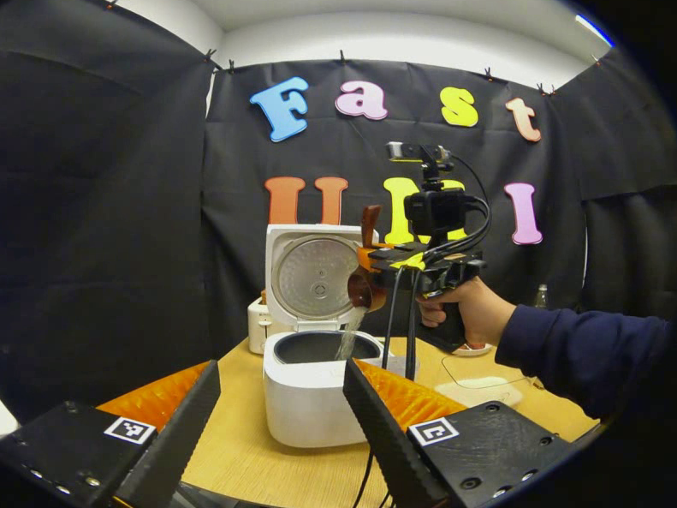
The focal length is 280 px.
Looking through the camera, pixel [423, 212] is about 31.6 centimetres away.
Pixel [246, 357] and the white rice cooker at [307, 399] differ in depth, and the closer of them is the white rice cooker at [307, 399].
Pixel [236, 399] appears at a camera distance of 46.3 centimetres.
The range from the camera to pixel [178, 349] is 82.7 centimetres.
